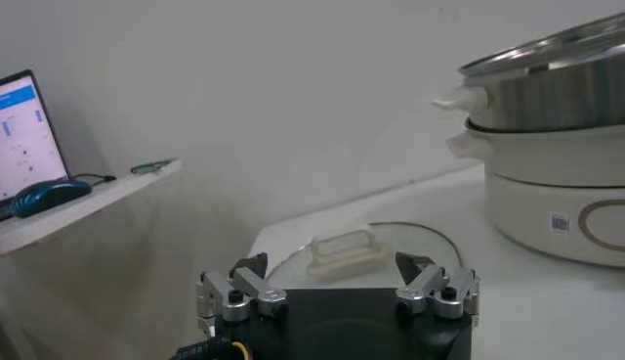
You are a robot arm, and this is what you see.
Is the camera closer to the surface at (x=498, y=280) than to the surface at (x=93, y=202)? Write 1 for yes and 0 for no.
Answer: 1
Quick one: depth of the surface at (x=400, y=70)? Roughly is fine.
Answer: Approximately 65 centimetres
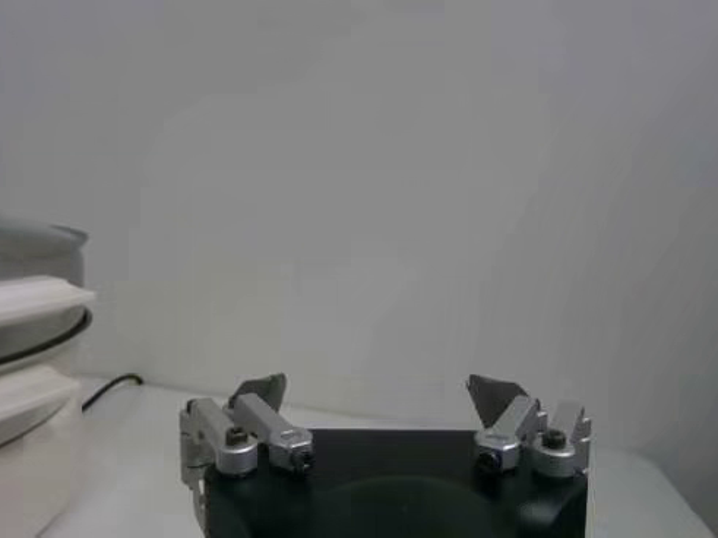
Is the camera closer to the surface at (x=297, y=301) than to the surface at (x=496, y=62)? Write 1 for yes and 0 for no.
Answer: 0
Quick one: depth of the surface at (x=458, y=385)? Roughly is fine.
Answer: Approximately 57 centimetres
